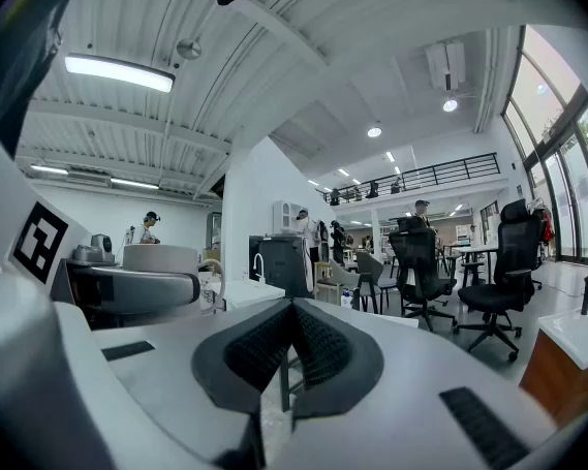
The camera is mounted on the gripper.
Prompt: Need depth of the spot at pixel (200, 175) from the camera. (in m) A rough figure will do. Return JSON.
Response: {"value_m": 3.33}

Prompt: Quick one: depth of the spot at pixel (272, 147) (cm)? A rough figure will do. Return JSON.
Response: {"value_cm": 370}

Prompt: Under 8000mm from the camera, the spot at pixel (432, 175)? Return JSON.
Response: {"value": true}

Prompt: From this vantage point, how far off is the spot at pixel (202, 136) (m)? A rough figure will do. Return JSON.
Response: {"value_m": 1.89}

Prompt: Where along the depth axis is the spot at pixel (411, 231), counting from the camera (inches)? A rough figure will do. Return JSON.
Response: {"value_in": 48}

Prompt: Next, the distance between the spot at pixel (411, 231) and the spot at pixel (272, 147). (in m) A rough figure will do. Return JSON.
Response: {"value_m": 3.75}

